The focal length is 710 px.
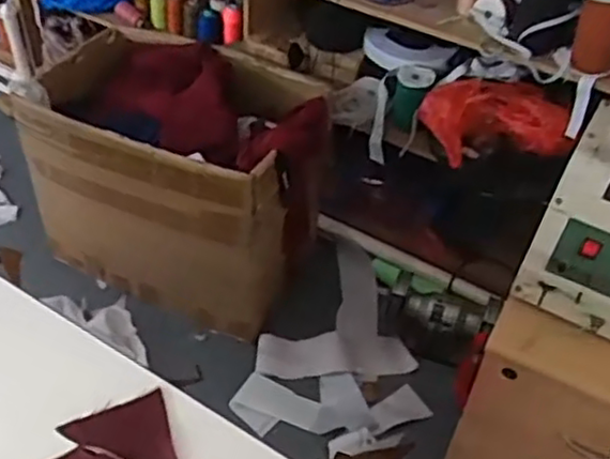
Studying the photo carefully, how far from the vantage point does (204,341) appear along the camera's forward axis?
69.32 inches

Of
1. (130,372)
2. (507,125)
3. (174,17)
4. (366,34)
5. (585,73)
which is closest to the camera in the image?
(130,372)

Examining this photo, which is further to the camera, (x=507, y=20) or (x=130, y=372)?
(x=507, y=20)

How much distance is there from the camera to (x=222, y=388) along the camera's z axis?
170.8 centimetres

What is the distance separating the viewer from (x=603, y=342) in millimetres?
1091

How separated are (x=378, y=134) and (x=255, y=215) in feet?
1.584

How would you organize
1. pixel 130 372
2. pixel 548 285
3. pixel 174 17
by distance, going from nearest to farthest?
pixel 130 372, pixel 548 285, pixel 174 17

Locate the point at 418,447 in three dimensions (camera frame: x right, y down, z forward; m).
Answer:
(0.252, 0.485, 1.591)

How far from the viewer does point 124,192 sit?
158.5cm

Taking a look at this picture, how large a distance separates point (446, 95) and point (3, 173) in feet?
4.498

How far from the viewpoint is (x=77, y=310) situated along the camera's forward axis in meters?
1.827

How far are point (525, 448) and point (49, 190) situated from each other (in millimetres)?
1208

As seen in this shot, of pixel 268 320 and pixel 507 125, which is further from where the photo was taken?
pixel 268 320

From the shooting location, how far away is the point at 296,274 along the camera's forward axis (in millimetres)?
1866

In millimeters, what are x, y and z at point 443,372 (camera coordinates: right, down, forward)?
(336, 349, 1748)

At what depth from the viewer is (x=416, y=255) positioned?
1.964 meters

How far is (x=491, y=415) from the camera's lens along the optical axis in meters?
1.200

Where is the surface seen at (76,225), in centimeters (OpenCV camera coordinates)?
(-57.2, -1.1, 176.1)

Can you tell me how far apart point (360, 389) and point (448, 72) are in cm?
80.3

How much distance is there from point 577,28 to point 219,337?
1063 millimetres

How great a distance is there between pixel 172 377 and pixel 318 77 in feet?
2.826

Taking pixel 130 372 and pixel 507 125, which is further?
pixel 507 125

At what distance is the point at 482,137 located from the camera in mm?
1679
